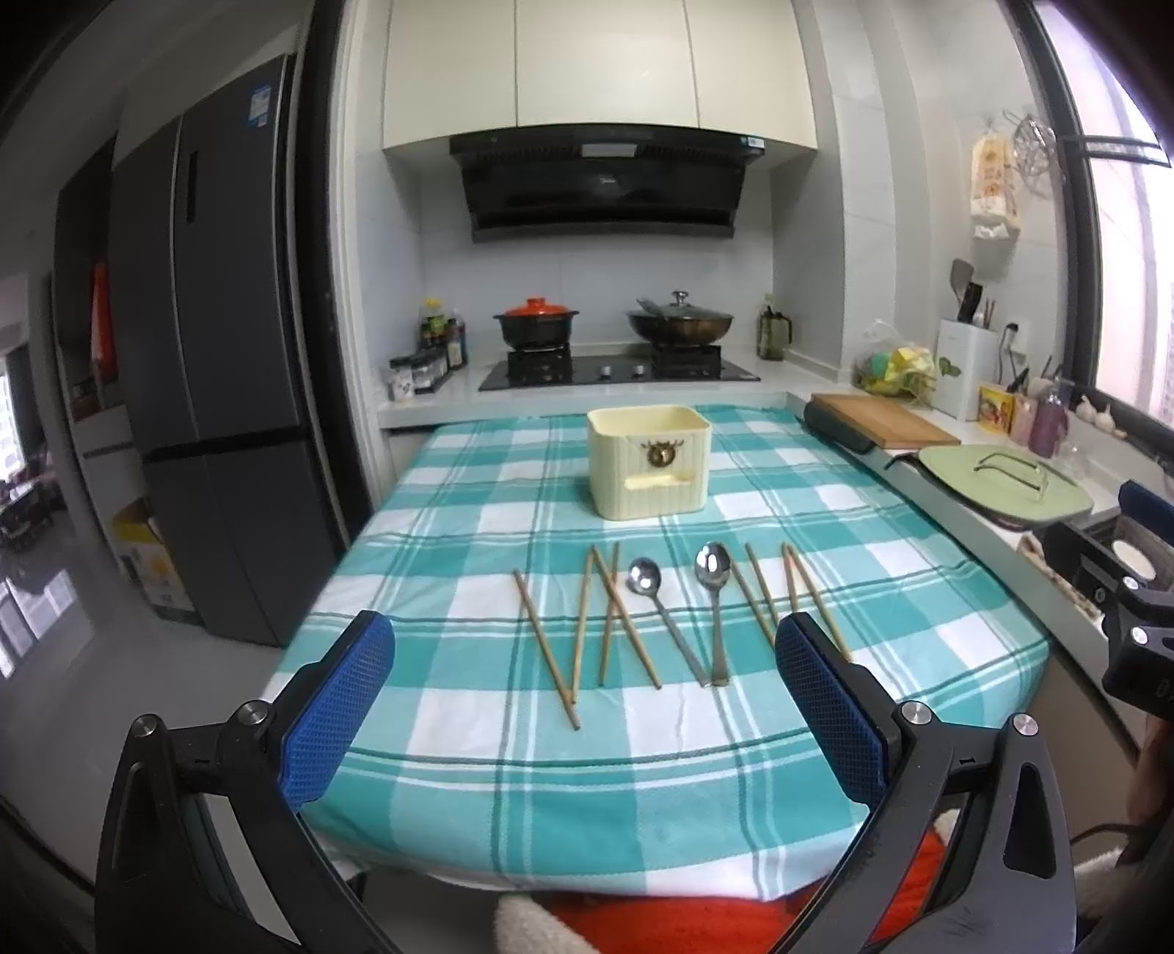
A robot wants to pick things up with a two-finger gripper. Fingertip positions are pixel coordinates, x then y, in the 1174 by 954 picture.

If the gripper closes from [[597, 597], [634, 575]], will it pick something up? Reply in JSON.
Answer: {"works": false, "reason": "finger_hits_object"}

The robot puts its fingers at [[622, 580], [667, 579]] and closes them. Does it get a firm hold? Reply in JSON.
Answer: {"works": true}

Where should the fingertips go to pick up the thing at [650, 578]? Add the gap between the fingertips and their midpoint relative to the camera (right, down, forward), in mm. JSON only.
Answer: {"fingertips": [[619, 579], [671, 579]], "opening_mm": 58, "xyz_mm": [69, 104, 494]}

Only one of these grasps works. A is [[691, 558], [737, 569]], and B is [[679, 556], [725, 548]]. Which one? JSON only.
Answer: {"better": "A", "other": "slips"}

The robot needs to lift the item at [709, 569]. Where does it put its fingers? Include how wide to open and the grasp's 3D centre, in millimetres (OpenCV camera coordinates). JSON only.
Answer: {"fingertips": [[690, 567], [733, 564]], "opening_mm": 53, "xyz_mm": [150, 93, 509]}

